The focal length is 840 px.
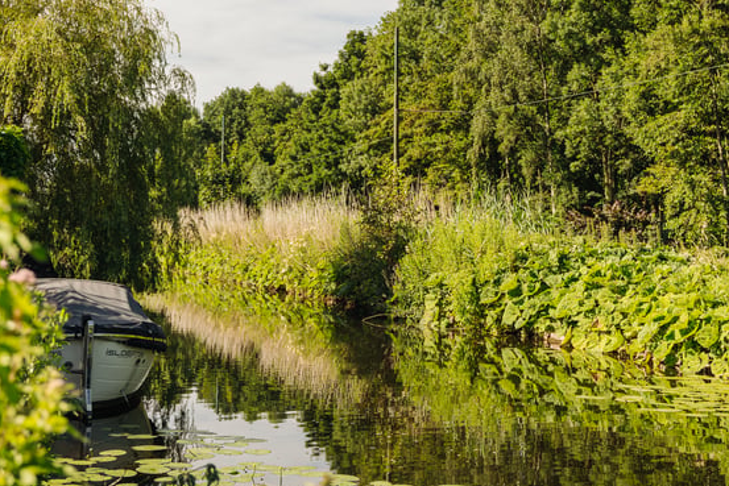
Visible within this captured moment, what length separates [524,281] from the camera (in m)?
14.0

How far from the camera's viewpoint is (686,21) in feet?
89.7

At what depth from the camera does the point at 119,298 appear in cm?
897

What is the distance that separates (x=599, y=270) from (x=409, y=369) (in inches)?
143

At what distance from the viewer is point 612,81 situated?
3375 centimetres

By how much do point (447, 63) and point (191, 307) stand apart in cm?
2699

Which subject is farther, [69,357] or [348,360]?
[348,360]

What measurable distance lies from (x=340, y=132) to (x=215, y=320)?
3486 centimetres

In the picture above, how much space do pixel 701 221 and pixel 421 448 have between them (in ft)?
79.1

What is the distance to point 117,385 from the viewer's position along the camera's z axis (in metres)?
8.42

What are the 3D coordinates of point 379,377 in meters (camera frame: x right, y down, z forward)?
(0.18, 1.71, 10.67)

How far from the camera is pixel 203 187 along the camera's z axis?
52.6 meters

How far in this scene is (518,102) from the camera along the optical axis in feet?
110

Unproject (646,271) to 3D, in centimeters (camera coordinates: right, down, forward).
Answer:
(413, 42, 1223)

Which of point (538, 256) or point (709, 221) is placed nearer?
point (538, 256)

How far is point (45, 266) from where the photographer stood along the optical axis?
12.7 m

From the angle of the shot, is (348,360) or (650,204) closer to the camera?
(348,360)

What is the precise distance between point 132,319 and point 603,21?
3264 cm

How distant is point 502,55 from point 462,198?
15669 millimetres

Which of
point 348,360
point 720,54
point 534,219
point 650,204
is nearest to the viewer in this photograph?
point 348,360

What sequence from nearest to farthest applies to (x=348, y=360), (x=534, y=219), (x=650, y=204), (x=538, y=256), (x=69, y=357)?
(x=69, y=357) → (x=348, y=360) → (x=538, y=256) → (x=534, y=219) → (x=650, y=204)

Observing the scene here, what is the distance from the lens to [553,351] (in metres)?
12.6

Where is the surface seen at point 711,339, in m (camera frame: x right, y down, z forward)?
(4.13, 1.15, 9.97)
